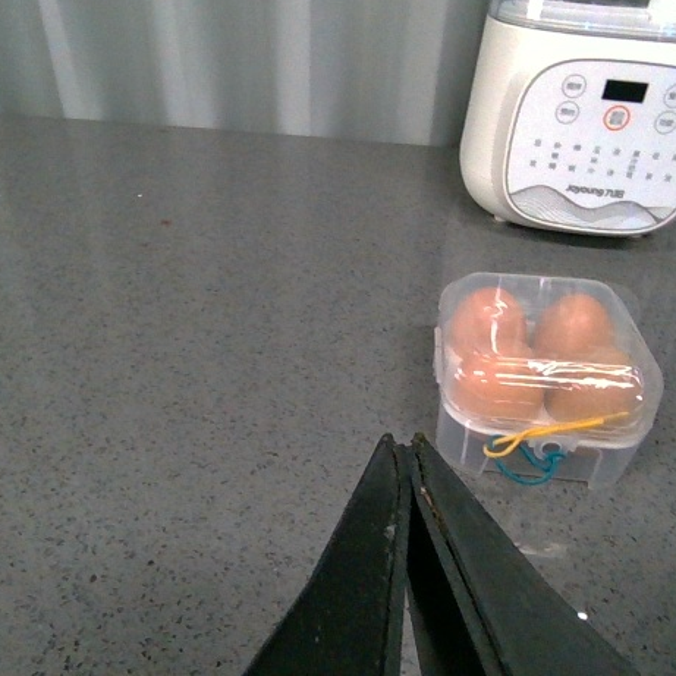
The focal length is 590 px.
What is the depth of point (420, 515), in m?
0.078
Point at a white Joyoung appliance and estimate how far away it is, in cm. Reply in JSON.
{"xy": [607, 74], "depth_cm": 43.9}
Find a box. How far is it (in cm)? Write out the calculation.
Location: (549, 374)
Endpoints: (436, 374), (661, 387)
Apparent size = √((661 − 436)² + (387 − 374)²) = 225 px
Actual size ≈ 10.3 cm
Distance = focal length × actual size / apparent size = 590 × 10.3 / 225 = 27.0 cm
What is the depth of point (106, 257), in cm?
46.5
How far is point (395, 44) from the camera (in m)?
0.702
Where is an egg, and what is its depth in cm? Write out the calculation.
Location: (600, 386)
Endpoints: (588, 354), (596, 415)
Apparent size = √((596 − 588)² + (415 − 354)²) = 62 px
Actual size ≈ 2.8 cm
Distance = focal length × actual size / apparent size = 590 × 2.8 / 62 = 26.6 cm
